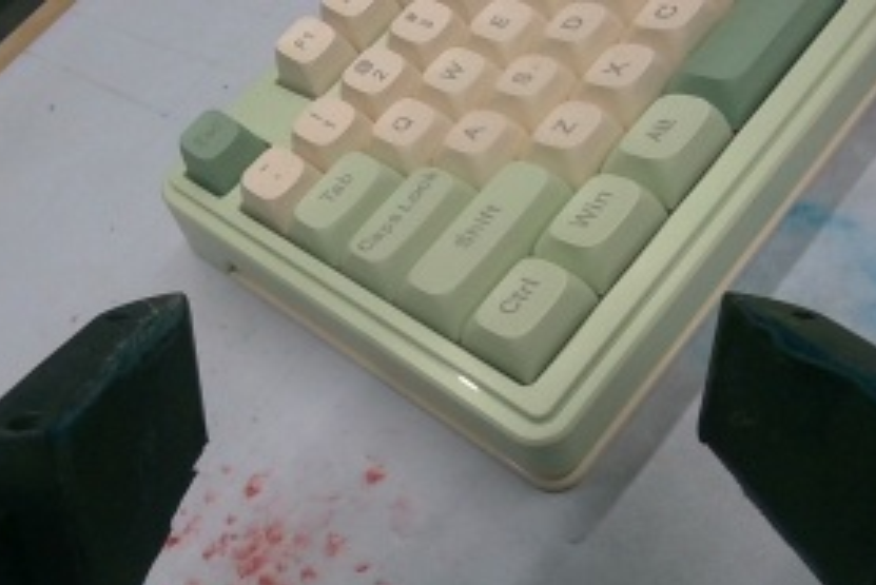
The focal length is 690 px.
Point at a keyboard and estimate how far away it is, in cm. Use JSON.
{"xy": [494, 181], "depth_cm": 14.7}
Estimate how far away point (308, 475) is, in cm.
16.4
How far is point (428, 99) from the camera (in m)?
0.17
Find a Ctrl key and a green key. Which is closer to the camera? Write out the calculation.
Ctrl key: at (526, 320), depth ≈ 12.7 cm
Green key: at (219, 147), depth ≈ 17.8 cm
Depths: 12.7 < 17.8
Answer: Ctrl key
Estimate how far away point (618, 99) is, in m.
0.15
